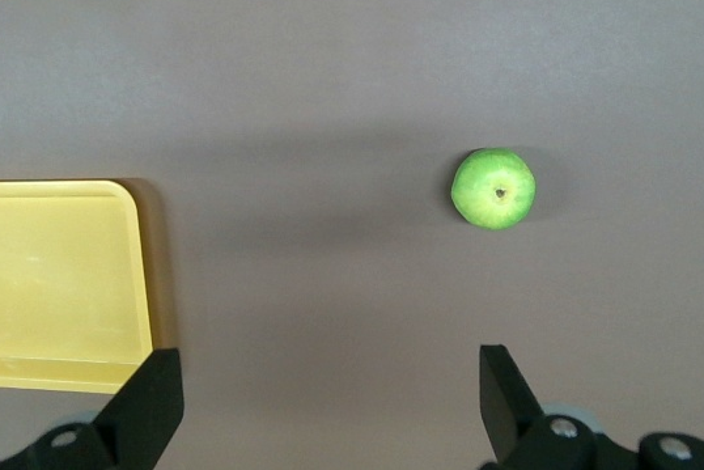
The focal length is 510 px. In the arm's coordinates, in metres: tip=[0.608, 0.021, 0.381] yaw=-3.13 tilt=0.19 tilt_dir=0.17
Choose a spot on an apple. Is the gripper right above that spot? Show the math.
Apple: pixel (493, 187)
Where the gripper would land: (418, 175)
Gap right in the image ≈ 0.072 m
Gap up in the image ≈ 0.000 m
Image right, in the arm's axes = (cos(yaw), sin(yaw)) = (cos(-3.13), sin(-3.13)) = (-1.000, -0.012)
Image up, in the arm's axes = (-sin(yaw), cos(yaw)) = (0.012, -1.000)
Move = gap right × image right + gap up × image up = 0.072 × (-1.000, -0.012) + 0.000 × (0.012, -1.000) = (-0.072, -0.001) m
New position = tip + move = (0.608, 0.021) + (-0.072, -0.001) = (0.536, 0.020) m
Distance to move = √((-0.072)² + (-0.001)²) = 0.072 m
Lined up (within 0.02 m)? 0.072 ≥ 0.02, so no
